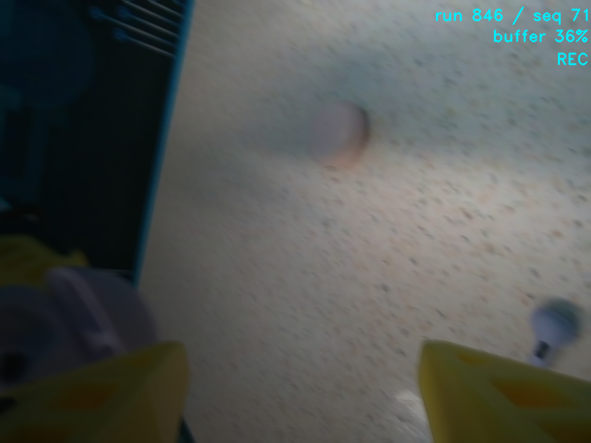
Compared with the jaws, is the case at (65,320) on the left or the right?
Left.
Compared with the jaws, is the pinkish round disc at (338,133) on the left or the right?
Right.
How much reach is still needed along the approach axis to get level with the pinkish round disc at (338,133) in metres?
0.183 meters.
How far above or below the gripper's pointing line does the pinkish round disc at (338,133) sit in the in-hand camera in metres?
Up: 0.018 meters.
